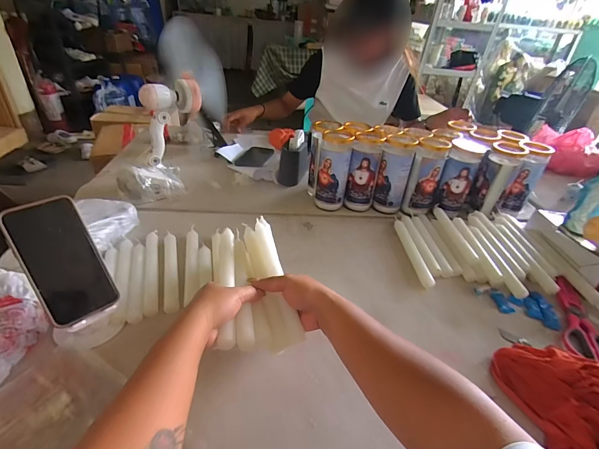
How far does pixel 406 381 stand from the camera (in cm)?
31.7

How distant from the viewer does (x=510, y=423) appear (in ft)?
0.912

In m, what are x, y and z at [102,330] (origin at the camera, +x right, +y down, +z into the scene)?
(-0.287, 0.155, 0.479)

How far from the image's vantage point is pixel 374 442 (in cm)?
39.1

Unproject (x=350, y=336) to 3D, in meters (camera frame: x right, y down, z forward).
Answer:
(0.057, 0.128, 0.373)

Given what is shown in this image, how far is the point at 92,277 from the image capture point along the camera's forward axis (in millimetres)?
445

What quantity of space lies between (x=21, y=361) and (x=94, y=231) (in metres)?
0.238

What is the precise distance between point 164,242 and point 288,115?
1.014 metres

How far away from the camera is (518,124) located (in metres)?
2.069

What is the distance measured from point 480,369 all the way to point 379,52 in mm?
1178

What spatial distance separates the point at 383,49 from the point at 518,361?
3.835ft

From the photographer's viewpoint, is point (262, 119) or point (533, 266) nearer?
point (533, 266)

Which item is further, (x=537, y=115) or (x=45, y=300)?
(x=537, y=115)

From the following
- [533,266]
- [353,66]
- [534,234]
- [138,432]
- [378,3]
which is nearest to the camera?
[138,432]

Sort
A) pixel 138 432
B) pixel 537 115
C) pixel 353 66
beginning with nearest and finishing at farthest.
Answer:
pixel 138 432 → pixel 353 66 → pixel 537 115

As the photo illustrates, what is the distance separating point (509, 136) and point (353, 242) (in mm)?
546

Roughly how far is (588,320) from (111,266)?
83.5 cm

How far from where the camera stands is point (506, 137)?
876 mm

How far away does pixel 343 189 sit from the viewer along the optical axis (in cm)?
81.7

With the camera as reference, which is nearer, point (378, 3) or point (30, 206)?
point (30, 206)

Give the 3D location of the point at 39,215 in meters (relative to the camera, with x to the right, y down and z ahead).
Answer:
(-0.337, -0.012, 0.425)

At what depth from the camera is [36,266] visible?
413 millimetres

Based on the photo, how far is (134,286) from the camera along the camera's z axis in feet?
1.791
